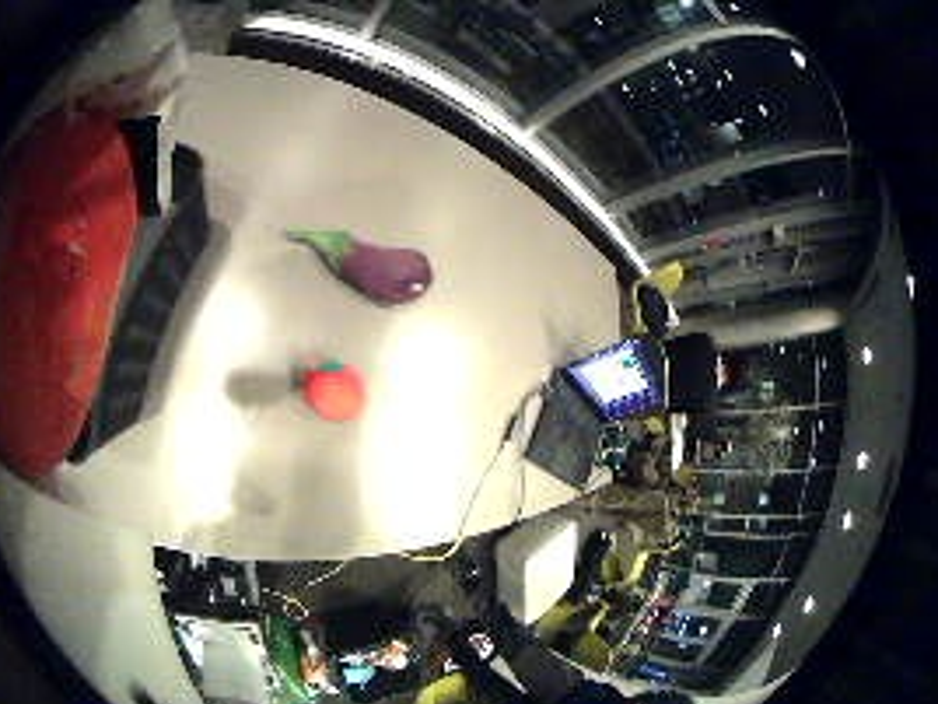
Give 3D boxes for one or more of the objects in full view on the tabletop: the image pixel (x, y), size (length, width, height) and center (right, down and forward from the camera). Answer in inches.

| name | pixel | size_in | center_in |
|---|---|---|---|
| purple eggplant | [383, 274] | [8.4, 3.2, 3.0] | [-6.6, -4.9, 13.8] |

